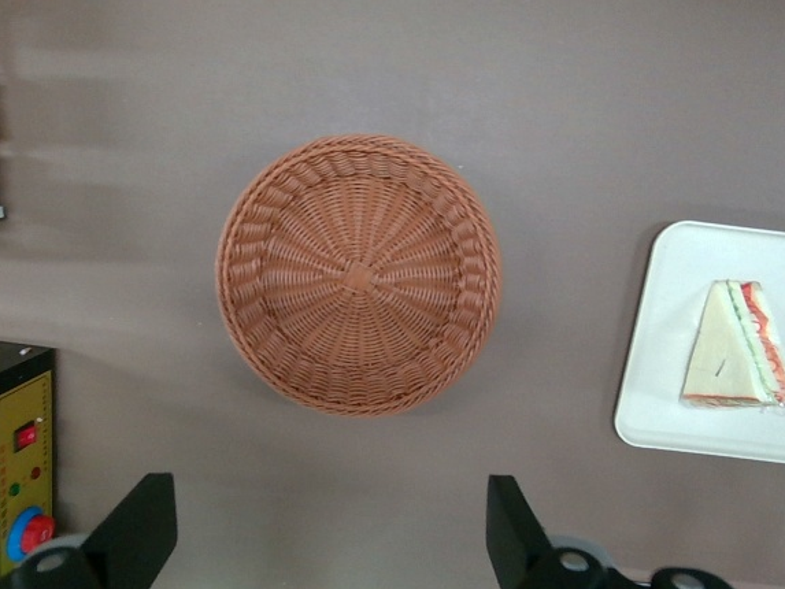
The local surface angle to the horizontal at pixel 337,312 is 1 deg.
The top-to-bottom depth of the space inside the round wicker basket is 46 millimeters.
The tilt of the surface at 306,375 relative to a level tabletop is 52 deg.
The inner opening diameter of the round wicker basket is 275 millimeters.
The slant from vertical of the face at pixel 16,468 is 2 deg.
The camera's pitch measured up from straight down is 10 deg.
